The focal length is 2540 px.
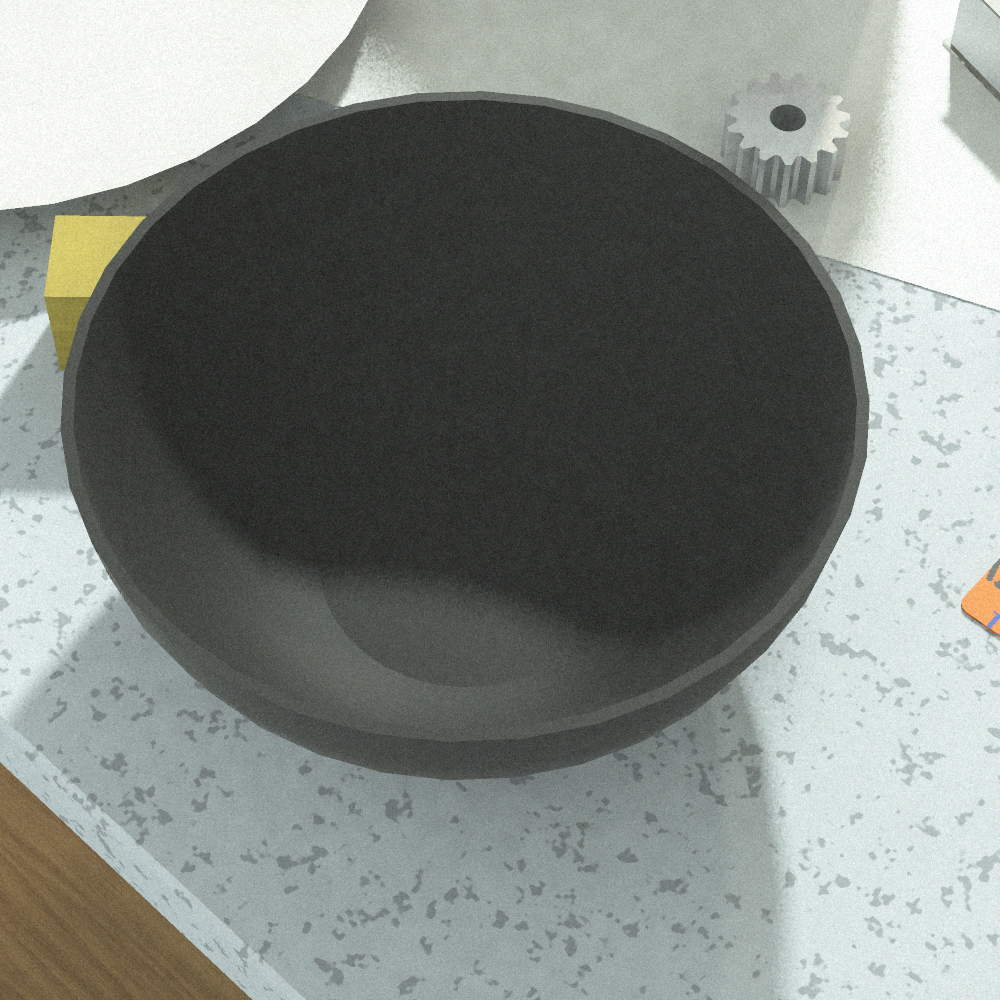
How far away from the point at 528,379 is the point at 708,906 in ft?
0.512

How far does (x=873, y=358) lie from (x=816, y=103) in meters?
0.081

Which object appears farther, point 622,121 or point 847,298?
point 847,298

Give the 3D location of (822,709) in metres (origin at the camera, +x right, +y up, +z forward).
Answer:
(0.081, -0.053, 0.640)

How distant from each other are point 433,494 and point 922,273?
15.9 cm

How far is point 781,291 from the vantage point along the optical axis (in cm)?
63.6

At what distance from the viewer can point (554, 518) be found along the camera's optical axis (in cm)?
66.7

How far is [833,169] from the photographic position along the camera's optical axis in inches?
28.66

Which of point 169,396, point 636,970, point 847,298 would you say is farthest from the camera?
point 847,298

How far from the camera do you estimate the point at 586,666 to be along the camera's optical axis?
2.097ft

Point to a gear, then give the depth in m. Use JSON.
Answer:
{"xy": [785, 138], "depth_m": 0.723}

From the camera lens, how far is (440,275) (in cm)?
68.0

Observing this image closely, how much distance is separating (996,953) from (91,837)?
225 mm

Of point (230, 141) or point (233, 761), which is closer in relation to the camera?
point (233, 761)

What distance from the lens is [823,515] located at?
604 mm

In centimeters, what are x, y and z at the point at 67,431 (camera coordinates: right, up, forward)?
(-10.1, 1.6, 59.0)

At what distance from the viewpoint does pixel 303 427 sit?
0.674 meters

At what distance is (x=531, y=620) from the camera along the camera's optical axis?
649 millimetres
